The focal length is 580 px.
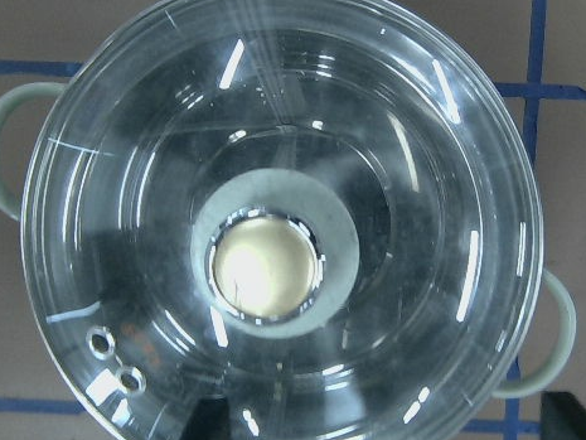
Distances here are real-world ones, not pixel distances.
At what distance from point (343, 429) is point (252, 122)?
7.01 inches

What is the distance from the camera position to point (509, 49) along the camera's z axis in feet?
1.262

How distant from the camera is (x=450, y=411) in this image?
278 millimetres

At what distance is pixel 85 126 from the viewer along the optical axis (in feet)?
0.943

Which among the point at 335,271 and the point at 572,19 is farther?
the point at 572,19

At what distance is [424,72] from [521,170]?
6.5 cm

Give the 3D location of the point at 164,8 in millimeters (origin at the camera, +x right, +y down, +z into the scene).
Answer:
(-58, -95, 264)

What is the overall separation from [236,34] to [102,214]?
0.116 metres

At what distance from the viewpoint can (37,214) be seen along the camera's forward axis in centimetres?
28.4

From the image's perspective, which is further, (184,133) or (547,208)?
(547,208)

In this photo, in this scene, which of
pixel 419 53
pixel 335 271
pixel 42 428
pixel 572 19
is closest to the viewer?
pixel 335 271

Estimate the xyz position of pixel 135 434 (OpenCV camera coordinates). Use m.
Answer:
(-0.075, 0.103, 0.291)

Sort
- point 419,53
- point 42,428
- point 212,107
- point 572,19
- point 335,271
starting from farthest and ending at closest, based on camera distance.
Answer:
point 42,428
point 572,19
point 212,107
point 419,53
point 335,271

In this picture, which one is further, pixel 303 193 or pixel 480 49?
pixel 480 49

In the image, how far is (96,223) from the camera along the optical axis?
308 millimetres

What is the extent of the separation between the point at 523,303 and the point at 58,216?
0.226m

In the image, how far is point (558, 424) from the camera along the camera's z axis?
0.131 m

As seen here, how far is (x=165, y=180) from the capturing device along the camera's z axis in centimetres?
34.2

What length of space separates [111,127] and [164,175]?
51mm

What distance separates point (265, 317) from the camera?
0.714 feet

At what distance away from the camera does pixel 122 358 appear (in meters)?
0.300

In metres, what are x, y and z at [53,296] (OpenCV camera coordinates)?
(-0.113, 0.036, 0.288)

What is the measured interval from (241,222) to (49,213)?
0.390 feet
